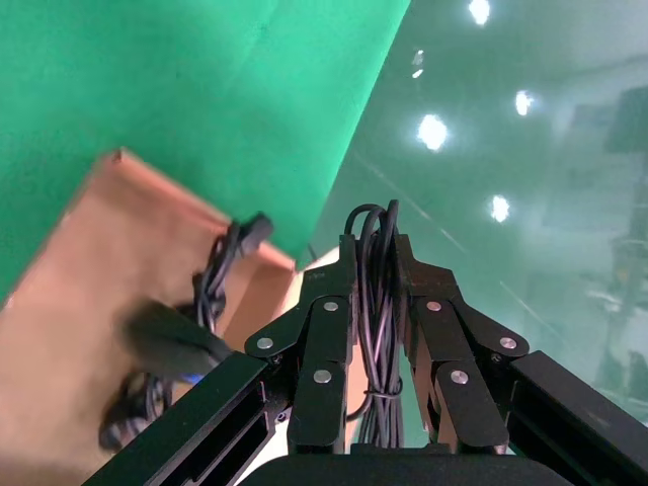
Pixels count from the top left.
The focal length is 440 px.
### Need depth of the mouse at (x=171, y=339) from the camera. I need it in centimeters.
The camera is 34.5 centimeters from the mouse at (x=171, y=339).

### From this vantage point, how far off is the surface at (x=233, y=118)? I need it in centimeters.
Its depth is about 38.7 centimeters.

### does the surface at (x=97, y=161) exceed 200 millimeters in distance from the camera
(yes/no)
Yes

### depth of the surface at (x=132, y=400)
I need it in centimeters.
Its depth is about 34.7 centimeters.

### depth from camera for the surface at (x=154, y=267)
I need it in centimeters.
35.5 centimeters from the camera.

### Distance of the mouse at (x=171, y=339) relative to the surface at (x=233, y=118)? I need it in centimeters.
19.0 centimeters or so.

